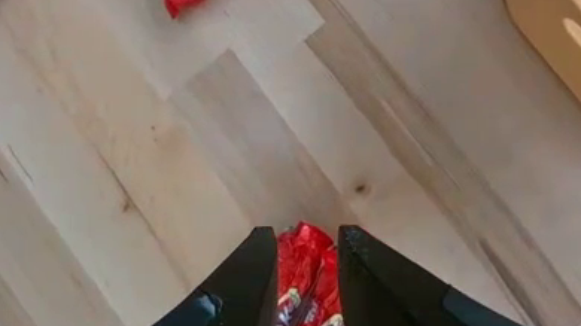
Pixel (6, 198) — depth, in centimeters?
25.7 cm.
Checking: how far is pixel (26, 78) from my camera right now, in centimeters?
25.2 cm.
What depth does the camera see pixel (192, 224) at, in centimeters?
24.5 cm.
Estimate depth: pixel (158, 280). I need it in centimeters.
24.9 cm.
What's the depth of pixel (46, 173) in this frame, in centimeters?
25.3 cm.
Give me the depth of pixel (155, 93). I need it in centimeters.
24.4 cm.
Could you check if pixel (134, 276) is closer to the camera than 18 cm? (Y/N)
N.
